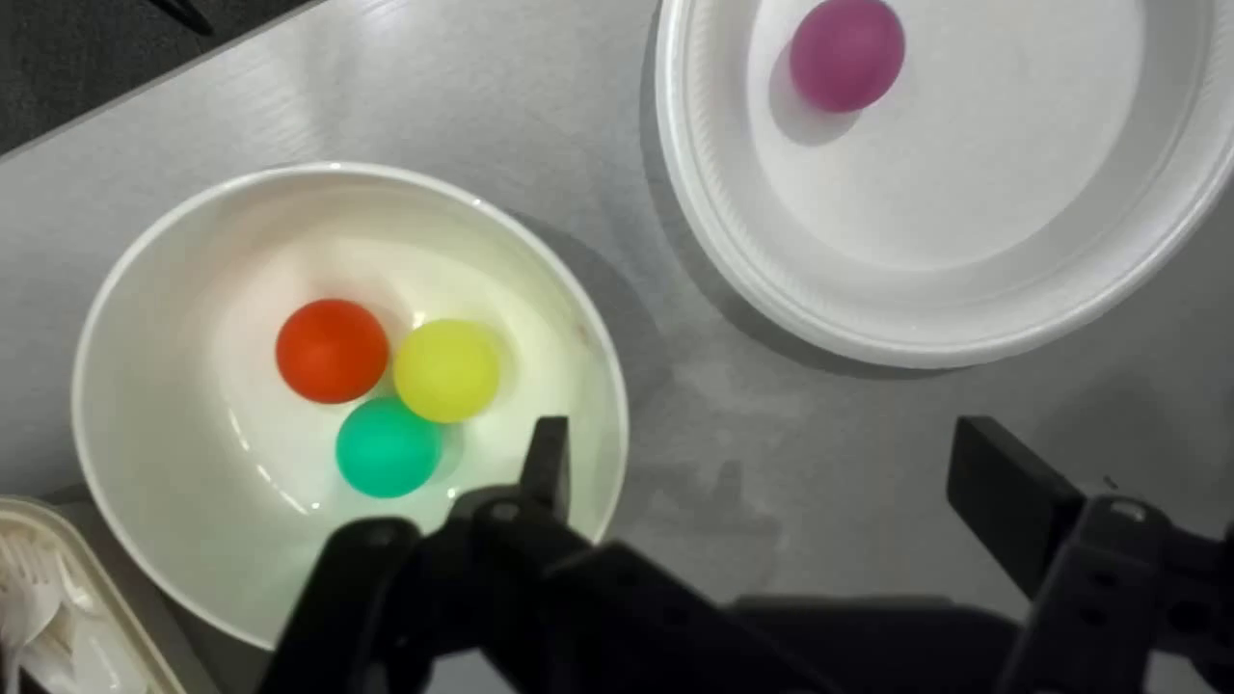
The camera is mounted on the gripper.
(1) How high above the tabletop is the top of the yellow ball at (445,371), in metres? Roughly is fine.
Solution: 0.04 meters
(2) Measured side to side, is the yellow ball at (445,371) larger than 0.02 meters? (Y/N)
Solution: Y
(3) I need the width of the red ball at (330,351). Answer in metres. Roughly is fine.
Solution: 0.04 meters
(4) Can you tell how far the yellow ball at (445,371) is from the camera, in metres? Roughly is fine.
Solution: 0.27 meters
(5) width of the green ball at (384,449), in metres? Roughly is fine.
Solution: 0.04 meters
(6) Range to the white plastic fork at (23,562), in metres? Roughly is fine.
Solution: 0.31 meters
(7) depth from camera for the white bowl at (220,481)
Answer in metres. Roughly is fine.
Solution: 0.27 meters
